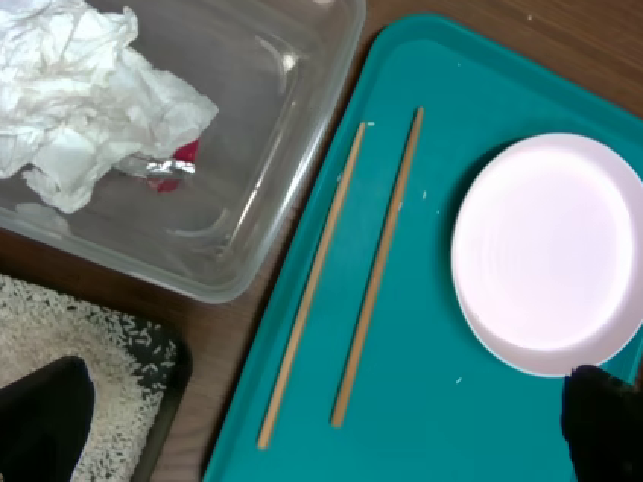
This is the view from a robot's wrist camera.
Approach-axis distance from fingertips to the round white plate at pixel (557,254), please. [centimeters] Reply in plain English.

The round white plate at pixel (557,254) lies ahead of the gripper tips, along the gripper axis, by 26.8 cm.

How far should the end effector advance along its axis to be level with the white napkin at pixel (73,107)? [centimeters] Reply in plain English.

In the pointing direction, the distance still to close between the jaws and the white napkin at pixel (73,107) is 19.4 cm.

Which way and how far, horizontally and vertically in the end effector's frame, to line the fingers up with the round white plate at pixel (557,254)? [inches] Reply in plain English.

The sideways and vertical offset from the gripper's axis to the round white plate at pixel (557,254) is 7.2 in to the right and 5.3 in down.

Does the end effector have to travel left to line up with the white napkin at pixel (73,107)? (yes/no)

yes

